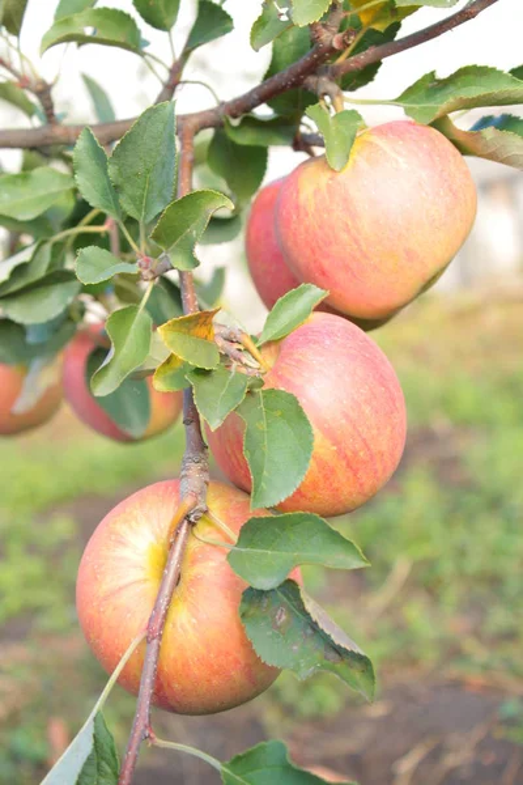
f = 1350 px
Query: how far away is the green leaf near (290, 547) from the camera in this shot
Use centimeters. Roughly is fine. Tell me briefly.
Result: Approximately 45cm.
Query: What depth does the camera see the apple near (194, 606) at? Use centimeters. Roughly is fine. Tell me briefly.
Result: Around 48cm.
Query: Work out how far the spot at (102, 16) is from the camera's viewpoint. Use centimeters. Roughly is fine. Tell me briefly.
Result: Maybe 59cm.
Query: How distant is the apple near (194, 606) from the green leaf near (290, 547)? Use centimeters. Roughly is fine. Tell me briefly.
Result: About 5cm apart.
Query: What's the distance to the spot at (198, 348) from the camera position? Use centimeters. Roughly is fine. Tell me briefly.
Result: About 47cm from the camera.
